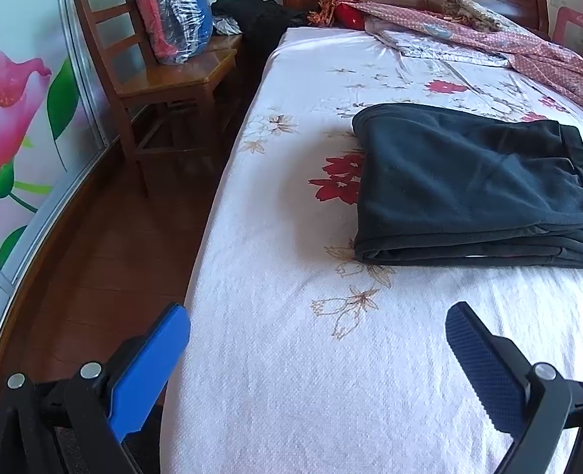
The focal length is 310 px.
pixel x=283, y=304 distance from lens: 9.3 inches
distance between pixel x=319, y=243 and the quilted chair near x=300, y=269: quilted chair not visible
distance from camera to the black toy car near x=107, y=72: no black toy car visible
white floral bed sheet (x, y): x=316, y=412
